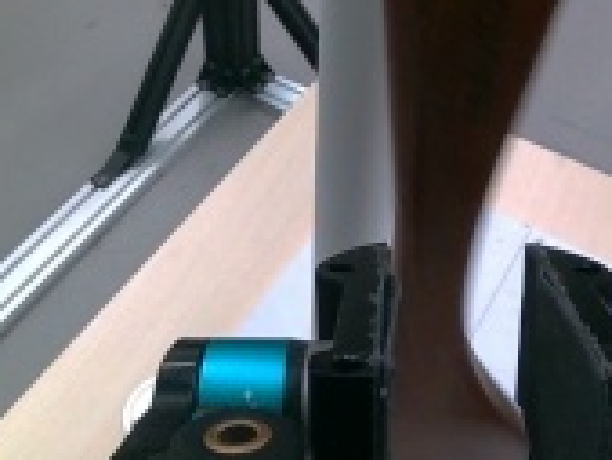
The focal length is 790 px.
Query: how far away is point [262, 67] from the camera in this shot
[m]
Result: Roughly 1.56 m.
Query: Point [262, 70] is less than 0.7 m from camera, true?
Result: No.
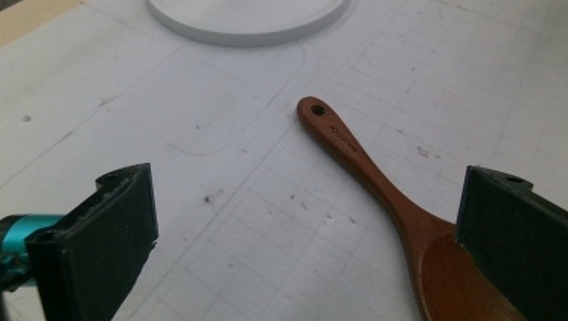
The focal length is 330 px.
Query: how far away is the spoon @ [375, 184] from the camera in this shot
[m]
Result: Roughly 0.20 m.
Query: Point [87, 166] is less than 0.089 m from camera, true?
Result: No.
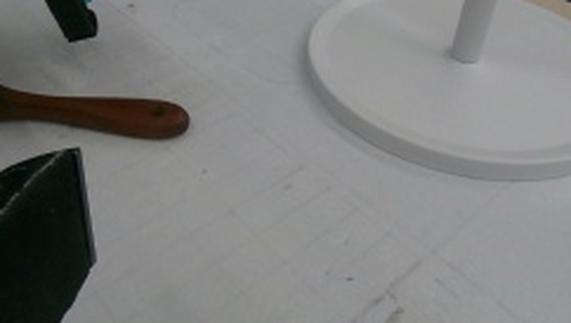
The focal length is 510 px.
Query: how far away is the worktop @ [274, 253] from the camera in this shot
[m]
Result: Roughly 0.23 m.
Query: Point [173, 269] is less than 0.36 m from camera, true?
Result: Yes.
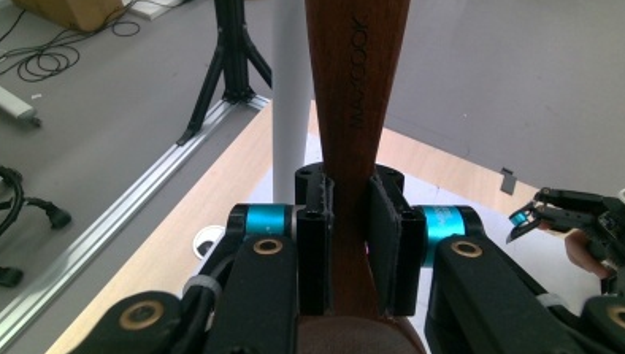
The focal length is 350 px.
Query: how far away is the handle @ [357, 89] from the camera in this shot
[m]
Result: Roughly 0.08 m.
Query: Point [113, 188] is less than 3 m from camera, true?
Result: Yes.
